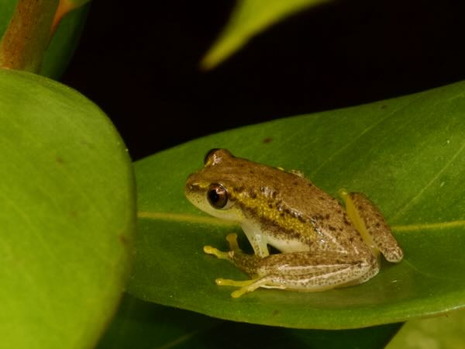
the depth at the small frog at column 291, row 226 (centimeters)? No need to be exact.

13 centimeters

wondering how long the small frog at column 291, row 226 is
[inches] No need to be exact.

1 inch

